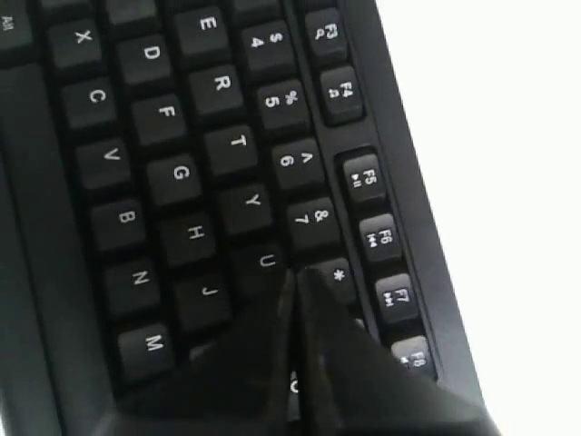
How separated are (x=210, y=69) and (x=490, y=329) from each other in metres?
0.132

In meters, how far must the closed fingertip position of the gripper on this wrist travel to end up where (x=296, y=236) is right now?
0.028

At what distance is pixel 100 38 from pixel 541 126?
0.511 feet

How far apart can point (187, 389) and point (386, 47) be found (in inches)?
4.79

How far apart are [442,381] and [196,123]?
0.109 metres

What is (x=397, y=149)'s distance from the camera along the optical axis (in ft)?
0.470

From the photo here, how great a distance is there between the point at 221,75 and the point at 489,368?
0.137m

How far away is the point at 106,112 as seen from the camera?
0.136 metres

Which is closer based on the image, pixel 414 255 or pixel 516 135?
pixel 414 255

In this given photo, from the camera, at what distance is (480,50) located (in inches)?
6.59

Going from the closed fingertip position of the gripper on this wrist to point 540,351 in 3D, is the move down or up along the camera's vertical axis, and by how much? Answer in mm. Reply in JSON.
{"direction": "down", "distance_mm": 21}

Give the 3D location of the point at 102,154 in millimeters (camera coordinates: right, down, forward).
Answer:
(-56, -14, 135)

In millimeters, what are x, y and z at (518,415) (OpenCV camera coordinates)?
(81, 76, 160)

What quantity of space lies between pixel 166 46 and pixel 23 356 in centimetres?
10.2

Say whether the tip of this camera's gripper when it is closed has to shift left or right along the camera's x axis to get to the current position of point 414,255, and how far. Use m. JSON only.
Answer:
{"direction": "right", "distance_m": 0.037}

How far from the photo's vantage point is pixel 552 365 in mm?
162

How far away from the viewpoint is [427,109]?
0.165 metres

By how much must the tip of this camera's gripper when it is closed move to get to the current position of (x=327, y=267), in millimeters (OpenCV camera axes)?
(10, -13, 16)

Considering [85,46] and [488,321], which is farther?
[488,321]

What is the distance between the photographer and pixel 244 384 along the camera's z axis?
0.063 metres

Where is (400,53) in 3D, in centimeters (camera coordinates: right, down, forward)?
(4.1, -5.4, 16.6)

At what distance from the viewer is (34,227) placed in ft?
0.439

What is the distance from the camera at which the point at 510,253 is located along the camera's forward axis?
0.164m

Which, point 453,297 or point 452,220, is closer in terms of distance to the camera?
point 453,297

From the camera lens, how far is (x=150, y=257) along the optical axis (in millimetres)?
134
